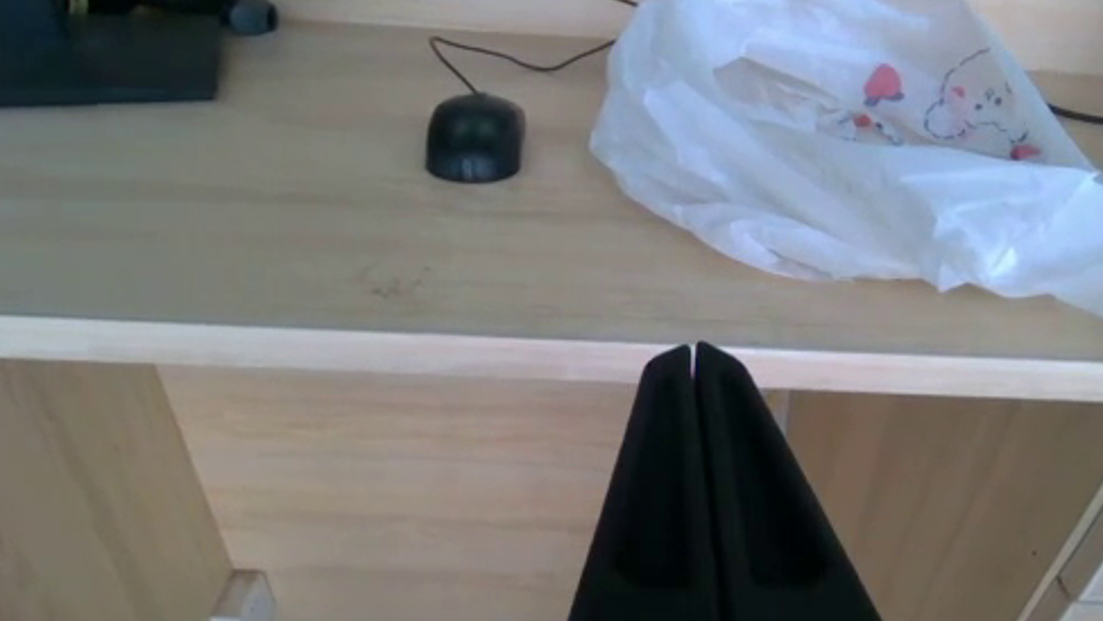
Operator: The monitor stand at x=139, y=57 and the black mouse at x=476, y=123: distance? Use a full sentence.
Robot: The vector from the monitor stand at x=139, y=57 to the black mouse at x=476, y=123 has a length of 271 millimeters.
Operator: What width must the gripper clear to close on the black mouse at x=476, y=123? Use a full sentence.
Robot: A grasp on the black mouse at x=476, y=123 requires a jaw opening of about 49 millimeters.
